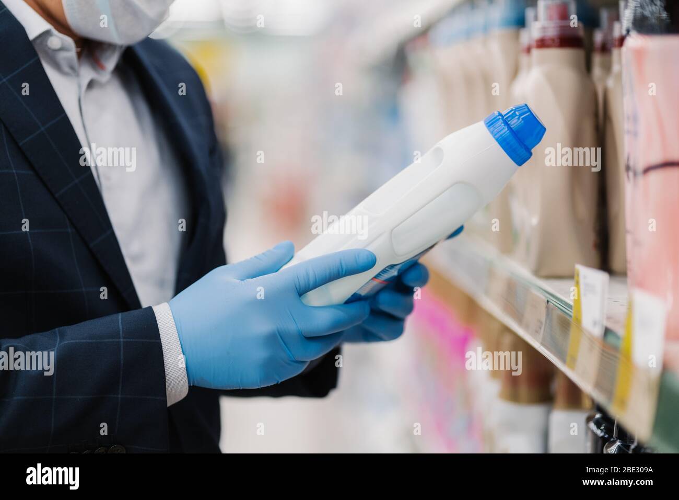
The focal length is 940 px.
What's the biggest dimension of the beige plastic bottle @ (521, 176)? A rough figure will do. approx. 0.25m
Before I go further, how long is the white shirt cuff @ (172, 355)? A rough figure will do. approx. 0.09m
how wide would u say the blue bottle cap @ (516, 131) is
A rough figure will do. approx. 0.05m
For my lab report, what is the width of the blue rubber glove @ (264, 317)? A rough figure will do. approx. 0.11m
